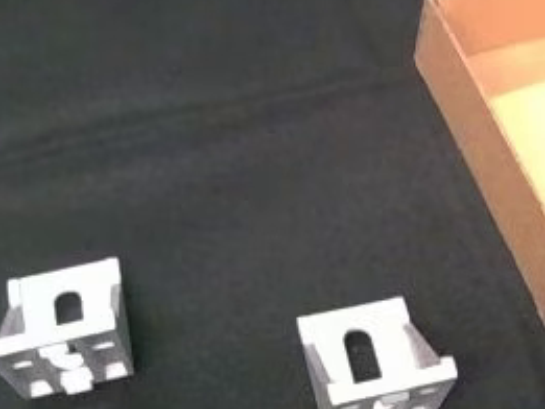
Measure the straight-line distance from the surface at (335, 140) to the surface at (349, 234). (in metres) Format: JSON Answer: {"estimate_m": 0.039}
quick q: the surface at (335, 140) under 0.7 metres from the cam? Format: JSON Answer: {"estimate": true}
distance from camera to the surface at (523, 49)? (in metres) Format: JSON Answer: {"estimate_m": 0.325}
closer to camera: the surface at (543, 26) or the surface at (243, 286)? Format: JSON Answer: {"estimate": "surface at (243, 286)"}
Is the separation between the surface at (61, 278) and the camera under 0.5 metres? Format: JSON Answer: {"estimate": true}
